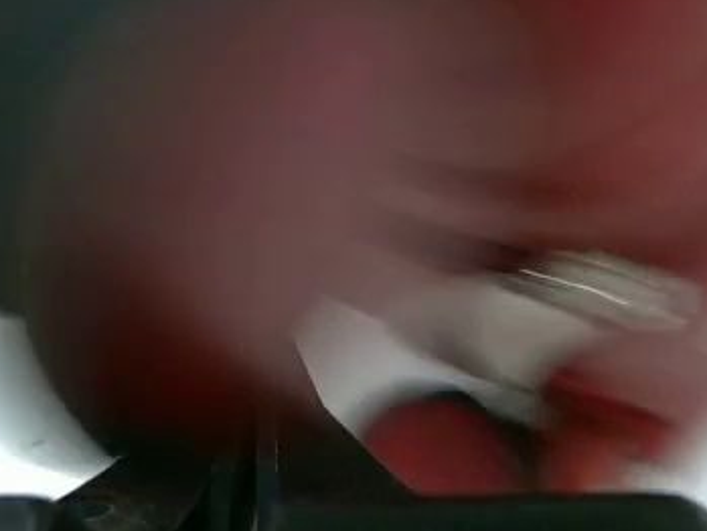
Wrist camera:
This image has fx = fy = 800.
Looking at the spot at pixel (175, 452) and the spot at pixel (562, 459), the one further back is the spot at pixel (562, 459).
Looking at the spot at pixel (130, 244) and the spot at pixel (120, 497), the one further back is the spot at pixel (130, 244).
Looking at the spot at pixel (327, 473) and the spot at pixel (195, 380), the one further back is the spot at pixel (195, 380).
